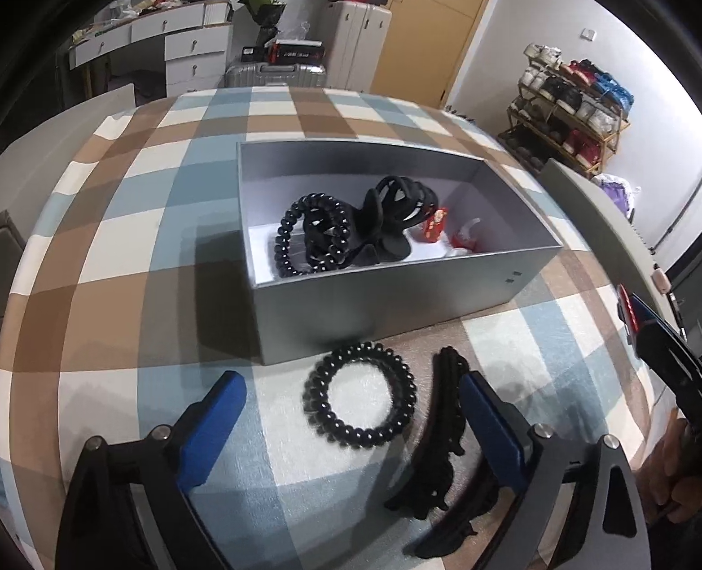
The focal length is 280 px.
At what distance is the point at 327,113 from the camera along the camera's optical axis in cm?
33.1

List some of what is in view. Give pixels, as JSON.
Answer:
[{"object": "black coiled tie", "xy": [307, 236]}]

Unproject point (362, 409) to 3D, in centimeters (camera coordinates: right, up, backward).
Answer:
(0.5, -5.9, -12.2)

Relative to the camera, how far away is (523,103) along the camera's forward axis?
3.628 ft

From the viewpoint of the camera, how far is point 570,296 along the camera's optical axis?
8.65 inches

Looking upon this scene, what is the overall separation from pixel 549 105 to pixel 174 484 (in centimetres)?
185.1

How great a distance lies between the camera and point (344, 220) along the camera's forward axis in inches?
5.46

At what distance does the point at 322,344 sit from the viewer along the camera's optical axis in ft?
0.41

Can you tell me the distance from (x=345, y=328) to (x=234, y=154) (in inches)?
8.32

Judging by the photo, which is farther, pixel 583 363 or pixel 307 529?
pixel 583 363

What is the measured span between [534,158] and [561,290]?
4.717 ft

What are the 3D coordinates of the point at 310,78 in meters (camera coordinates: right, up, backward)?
(-0.189, 0.978, -1.025)

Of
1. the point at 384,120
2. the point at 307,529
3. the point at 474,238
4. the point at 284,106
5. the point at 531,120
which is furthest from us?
the point at 531,120

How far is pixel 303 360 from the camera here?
0.429 feet

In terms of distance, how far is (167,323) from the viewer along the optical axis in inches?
4.85

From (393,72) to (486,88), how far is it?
0.74 m

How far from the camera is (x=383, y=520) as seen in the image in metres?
0.09

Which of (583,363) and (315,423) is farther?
(583,363)
